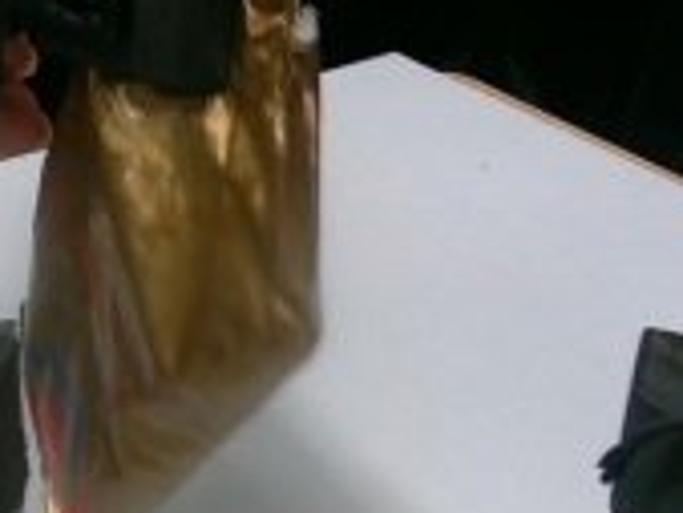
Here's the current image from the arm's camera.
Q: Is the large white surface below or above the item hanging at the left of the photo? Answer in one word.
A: Below
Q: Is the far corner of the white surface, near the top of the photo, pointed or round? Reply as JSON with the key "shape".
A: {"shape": "pointed"}
Q: Distance from the pouch at (175, 240) to the surface at (523, 240)? Report lengths in centimeters. Just the number.
A: 36.4
Q: depth check: the surface at (248, 373) beyond the surface at (280, 434)?
A: no
Q: Which is the far one, the surface at (244, 179) or the surface at (523, 240)?
A: surface at (523, 240)
Q: Depth of the surface at (293, 135) from the viewer? Report lengths in centimeters. Just the number.
A: 16.6
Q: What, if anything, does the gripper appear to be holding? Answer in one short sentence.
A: It is holding a shiny gold-coloured packet.
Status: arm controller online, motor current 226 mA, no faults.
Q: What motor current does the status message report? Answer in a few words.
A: 226 mA
